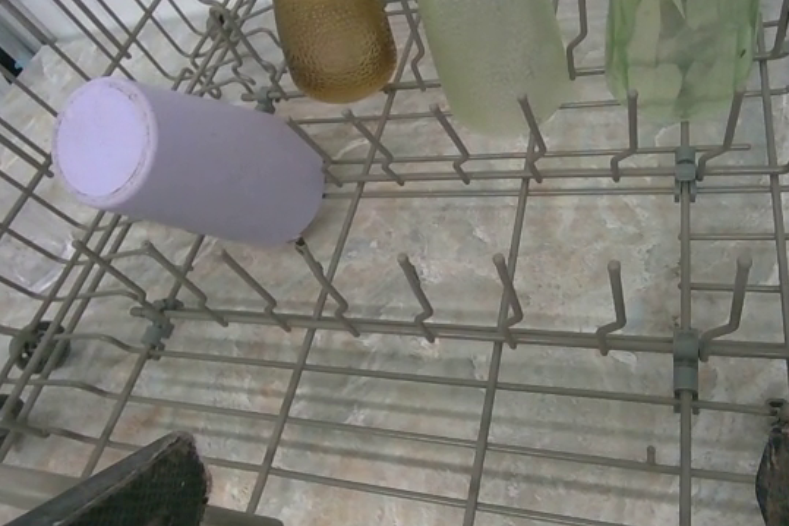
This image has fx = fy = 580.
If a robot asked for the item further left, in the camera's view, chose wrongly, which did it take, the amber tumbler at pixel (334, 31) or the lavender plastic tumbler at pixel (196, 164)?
the amber tumbler
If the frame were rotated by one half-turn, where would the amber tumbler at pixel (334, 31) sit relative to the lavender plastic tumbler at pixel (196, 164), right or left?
left
